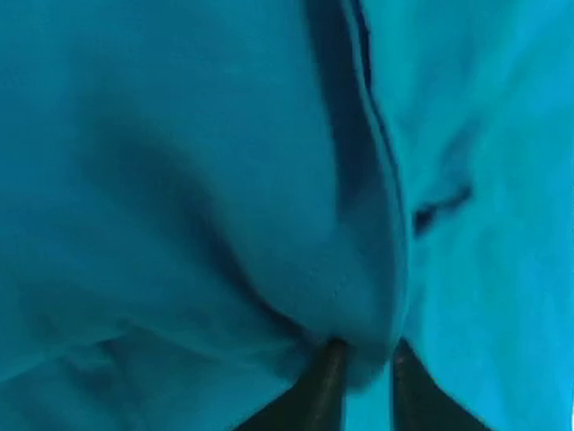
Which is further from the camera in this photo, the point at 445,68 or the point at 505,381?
the point at 505,381

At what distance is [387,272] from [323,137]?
0.035 metres

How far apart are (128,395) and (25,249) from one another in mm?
41

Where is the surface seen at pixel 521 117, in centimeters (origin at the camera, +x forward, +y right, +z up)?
(17.1, 6.6, 2.8)

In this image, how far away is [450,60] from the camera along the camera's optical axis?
0.147m

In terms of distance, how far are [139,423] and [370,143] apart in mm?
85

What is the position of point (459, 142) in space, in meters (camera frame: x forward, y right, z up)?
(0.154, 0.044, 0.019)

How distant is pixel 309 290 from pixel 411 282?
35mm

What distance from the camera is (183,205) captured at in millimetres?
134

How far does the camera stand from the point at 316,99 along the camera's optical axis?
0.139 metres

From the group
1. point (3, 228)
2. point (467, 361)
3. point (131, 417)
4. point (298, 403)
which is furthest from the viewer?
point (467, 361)

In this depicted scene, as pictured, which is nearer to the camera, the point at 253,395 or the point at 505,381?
the point at 253,395

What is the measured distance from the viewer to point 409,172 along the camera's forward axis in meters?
0.149

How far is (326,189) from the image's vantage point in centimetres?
14.3

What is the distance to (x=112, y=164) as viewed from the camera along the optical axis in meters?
0.129

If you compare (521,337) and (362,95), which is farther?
(521,337)

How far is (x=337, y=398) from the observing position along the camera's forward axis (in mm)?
113

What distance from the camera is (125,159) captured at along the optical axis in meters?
0.129

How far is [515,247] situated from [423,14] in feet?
0.264

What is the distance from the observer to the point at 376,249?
145 mm

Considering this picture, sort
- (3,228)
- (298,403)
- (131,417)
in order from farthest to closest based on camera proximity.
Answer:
1. (131,417)
2. (3,228)
3. (298,403)

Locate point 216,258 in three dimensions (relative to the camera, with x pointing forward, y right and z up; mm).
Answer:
(139, -15, -10)

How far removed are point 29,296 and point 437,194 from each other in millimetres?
95
